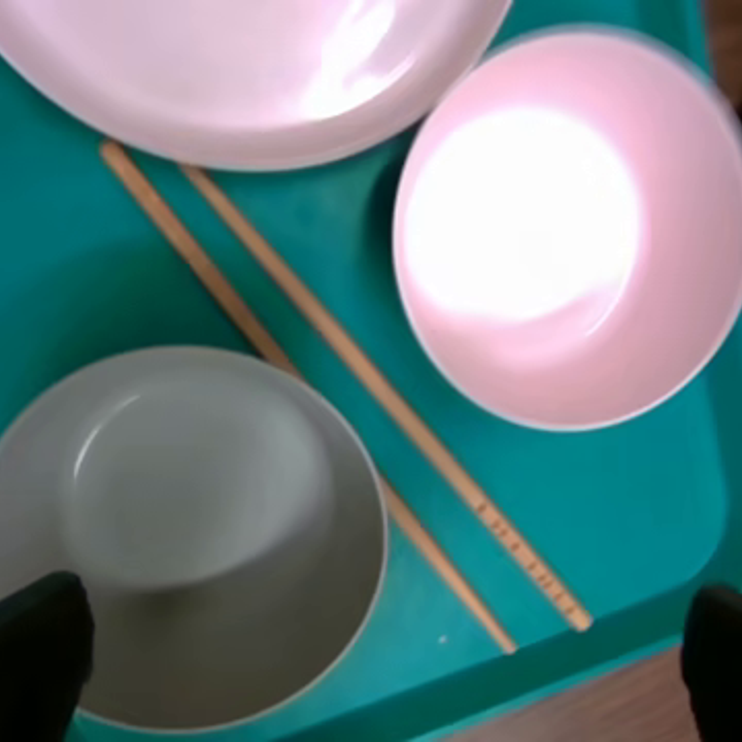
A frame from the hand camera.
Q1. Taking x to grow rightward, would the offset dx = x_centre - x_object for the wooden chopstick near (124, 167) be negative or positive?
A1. Positive

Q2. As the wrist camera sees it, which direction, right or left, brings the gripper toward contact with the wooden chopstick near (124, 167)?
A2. Left

